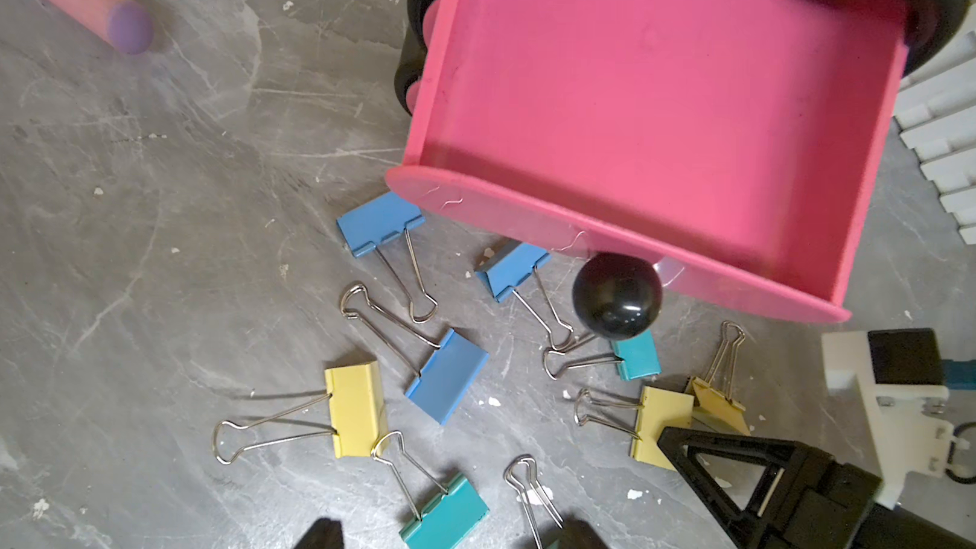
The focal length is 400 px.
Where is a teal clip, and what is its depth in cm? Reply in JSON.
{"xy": [439, 526], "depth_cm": 24.5}
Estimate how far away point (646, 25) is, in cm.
16.2
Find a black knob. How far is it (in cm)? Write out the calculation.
Pixel: (616, 283)
Edge pixels: (572, 296), (661, 296)
Size in the image = 661 − 572 = 89 px
True size ≈ 2.9 cm
Distance from the camera = focal length × true size ÷ size in the image = 400 × 2.9 ÷ 89 = 13.0 cm
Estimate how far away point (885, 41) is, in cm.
15.1
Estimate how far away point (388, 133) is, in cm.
27.2
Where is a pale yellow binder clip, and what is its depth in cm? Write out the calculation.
Pixel: (354, 396)
Edge pixels: (213, 433), (385, 407)
Size in the image = √((385 − 213)² + (433 − 407)²) = 174 px
True size ≈ 10.1 cm
Distance from the camera = focal length × true size ÷ size in the image = 400 × 10.1 ÷ 174 = 23.2 cm
